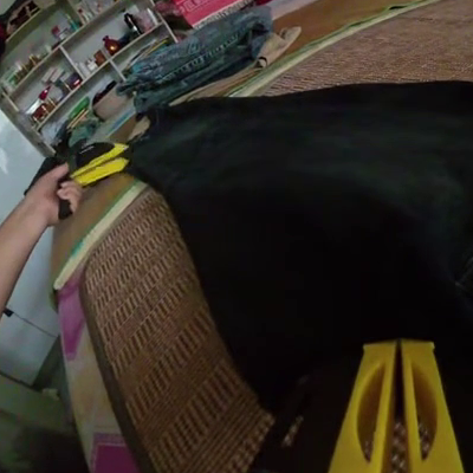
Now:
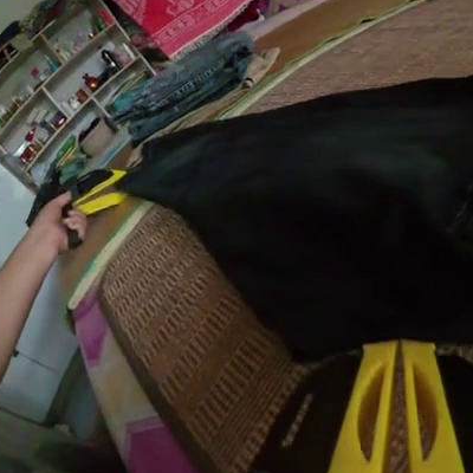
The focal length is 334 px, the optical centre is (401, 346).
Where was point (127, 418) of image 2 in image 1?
[95, 427]
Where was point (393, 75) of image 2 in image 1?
[416, 70]
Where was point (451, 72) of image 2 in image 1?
out of view
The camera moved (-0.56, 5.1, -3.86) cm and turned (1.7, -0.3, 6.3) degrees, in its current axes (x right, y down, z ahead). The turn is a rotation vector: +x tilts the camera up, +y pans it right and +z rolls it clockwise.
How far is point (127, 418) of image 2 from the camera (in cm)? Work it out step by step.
In image 1: (95, 427)
Lens distortion: too large to triangulate
Depth ≈ 30.4 cm
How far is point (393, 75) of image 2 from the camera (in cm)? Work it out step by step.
In image 1: (416, 70)
Lens distortion: too large to triangulate
Depth ≈ 45.2 cm
